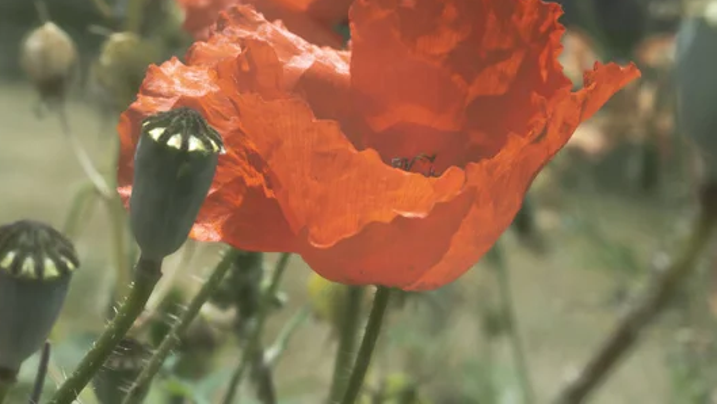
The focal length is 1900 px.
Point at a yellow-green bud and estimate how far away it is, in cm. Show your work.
Pixel: (122, 68)
Endpoints: (107, 103), (136, 35)
Apparent size = √((136 - 107)² + (103 - 35)²) = 74 px
Actual size ≈ 1.6 cm
Distance from the camera = focal length · actual size / apparent size = 1900 · 1.6 / 74 = 41.1 cm
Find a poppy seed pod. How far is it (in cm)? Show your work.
Pixel: (171, 179)
Endpoints: (151, 259), (189, 109)
Apparent size = √((189 - 151)² + (259 - 109)²) = 155 px
Actual size ≈ 2.3 cm
Distance from the camera = focal length · actual size / apparent size = 1900 · 2.3 / 155 = 28.2 cm
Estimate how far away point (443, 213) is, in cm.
30.5
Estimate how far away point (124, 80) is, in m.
0.40
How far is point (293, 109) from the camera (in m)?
0.30
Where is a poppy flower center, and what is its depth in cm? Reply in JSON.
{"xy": [418, 164], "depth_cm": 34.8}
